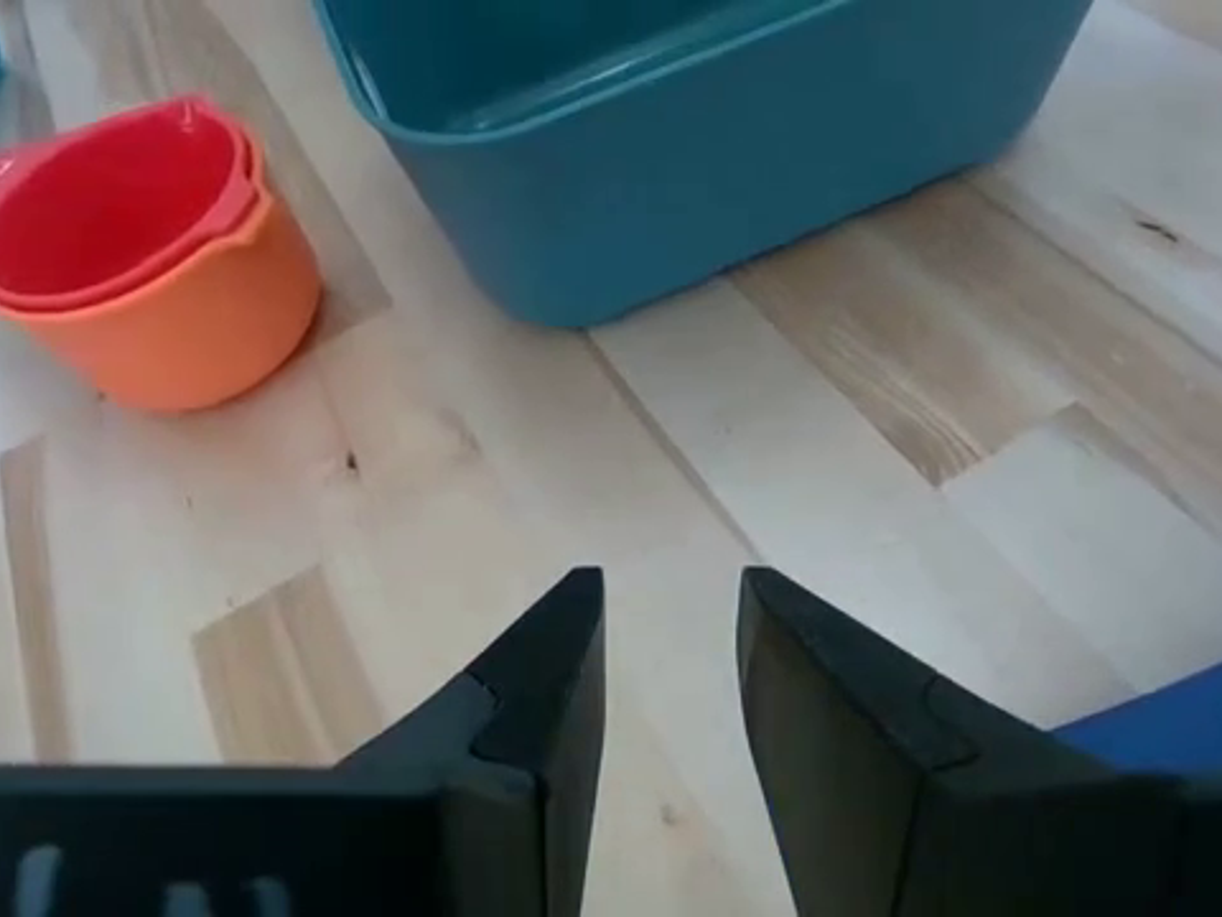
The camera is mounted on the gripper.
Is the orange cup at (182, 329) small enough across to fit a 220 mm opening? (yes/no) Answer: Yes
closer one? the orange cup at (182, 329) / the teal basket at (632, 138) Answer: The teal basket
